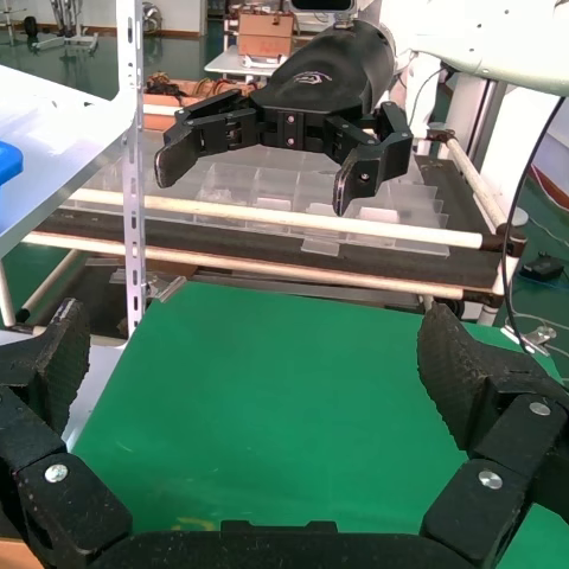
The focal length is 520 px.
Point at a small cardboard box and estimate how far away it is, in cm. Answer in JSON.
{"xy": [263, 29], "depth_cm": 324.9}
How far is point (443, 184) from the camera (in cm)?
120.0
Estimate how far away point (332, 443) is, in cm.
59.3
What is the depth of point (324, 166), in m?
1.238
